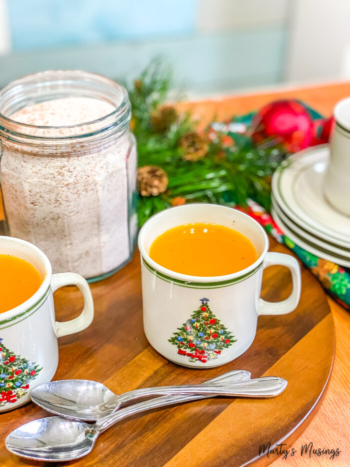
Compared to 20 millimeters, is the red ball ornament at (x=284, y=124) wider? Yes.
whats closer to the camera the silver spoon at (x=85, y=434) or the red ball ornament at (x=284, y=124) The silver spoon.
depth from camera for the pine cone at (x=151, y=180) Roughly 639 millimeters.
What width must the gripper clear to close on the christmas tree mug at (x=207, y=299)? Roughly 99 millimeters.
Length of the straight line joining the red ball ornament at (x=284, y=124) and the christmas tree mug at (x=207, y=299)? Roughly 276 millimeters.
